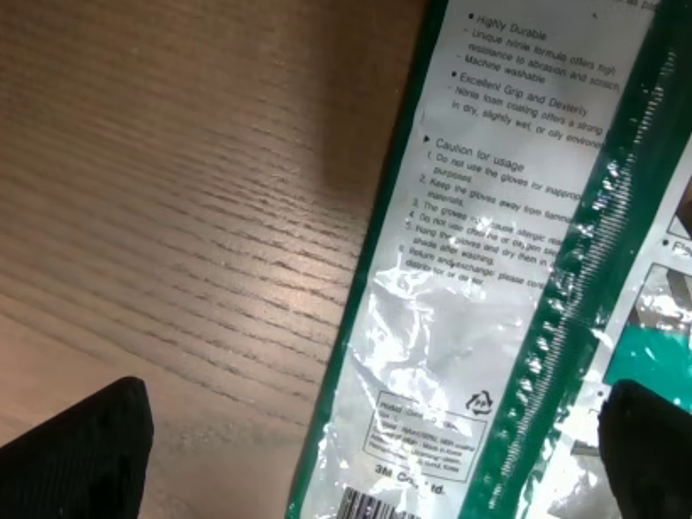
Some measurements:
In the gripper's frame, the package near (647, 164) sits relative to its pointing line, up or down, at 0.8in up.
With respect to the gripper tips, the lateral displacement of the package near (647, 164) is 2.9in to the right.
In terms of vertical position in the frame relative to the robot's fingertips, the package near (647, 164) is further up.
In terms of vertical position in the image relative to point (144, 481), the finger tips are further up.
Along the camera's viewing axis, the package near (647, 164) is 5.6in out.
